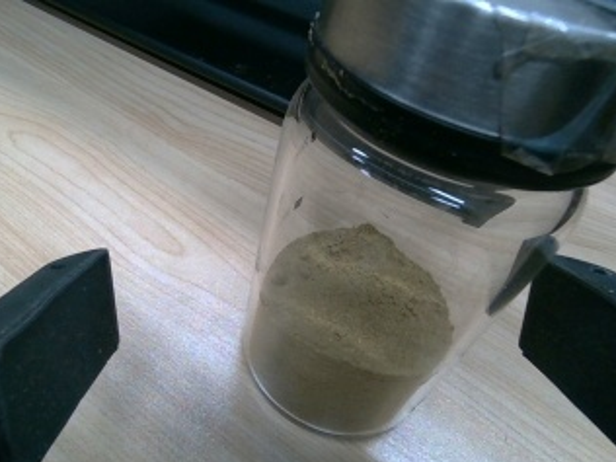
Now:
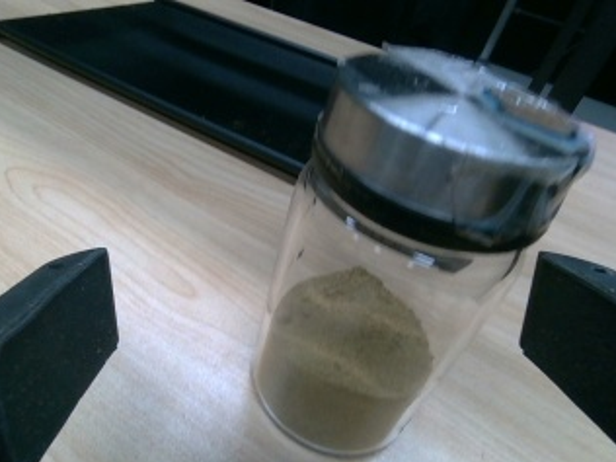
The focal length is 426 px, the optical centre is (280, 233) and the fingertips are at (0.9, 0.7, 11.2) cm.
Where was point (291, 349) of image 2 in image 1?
[284, 315]
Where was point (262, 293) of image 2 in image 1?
[256, 250]
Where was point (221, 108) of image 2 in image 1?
[222, 50]
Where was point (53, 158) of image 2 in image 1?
[33, 102]
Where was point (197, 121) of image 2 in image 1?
[195, 64]
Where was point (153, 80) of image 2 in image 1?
[148, 21]
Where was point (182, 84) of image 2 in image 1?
[180, 25]
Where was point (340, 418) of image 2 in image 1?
[340, 395]
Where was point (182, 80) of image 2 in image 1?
[180, 21]
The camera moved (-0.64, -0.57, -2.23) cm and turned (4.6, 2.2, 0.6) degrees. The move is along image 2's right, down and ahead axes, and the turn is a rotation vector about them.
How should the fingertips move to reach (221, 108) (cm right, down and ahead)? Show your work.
Match in image 1: (222, 50)
Lens distortion: small
With the camera's turn undone = (222, 50) rotated by (-4.6, -2.2, -0.6) degrees = (206, 89)
Parallax in y = 89 - 108 = -19 px
Pixels from centre = 89 - 233 = -144 px
Depth = (focal length * move down - pixels from centre * move ahead) / parallax = (426 * (-0.57) - (-144) * (-2.23)) / (-19) = (-242.82 - 321.12) / (-19) = -563.94 / (-19) = 29.7 cm
Right of the camera = (x - centre x) * depth / focal length = (221 - 280) * 29.7 / 426 = -4.1 cm
Down from the camera = (y - centre y) * depth / focal length = (108 - 233) * 29.7 / 426 = -8.7 cm
From the fingertips = (right, down, depth) - fingertips = (-4.1, -8.7, 29.7) - (0.9, 0.7, 11.2) = (-5.0, -9.4, 18.5) cm
Between the fingers? no
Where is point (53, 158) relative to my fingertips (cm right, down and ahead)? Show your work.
Match in image 1: (33, 102)
Lens distortion: small
With the camera's turn undone = (33, 102) rotated by (-4.6, -2.2, -0.6) degrees = (15, 139)
Parallax in x = 15 - 53 = -38 px
Pixels from centre = 15 - 280 = -265 px
Depth = (focal length * move right - pixels from centre * move ahead) / parallax = (426 * (-0.64) - (-265) * (-2.23)) / (-38) = (-272.64 - 590.95) / (-38) = -863.59 / (-38) = 22.7 cm
Right of the camera = (x - centre x) * depth / focal length = (53 - 280) * 22.7 / 426 = -12.1 cm
Down from the camera = (y - centre y) * depth / focal length = (158 - 233) * 22.7 / 426 = -4.0 cm
From the fingertips = (right, down, depth) - fingertips = (-12.1, -4.0, 22.7) - (0.9, 0.7, 11.2) = (-13.0, -4.7, 11.5) cm
Between the fingers? no
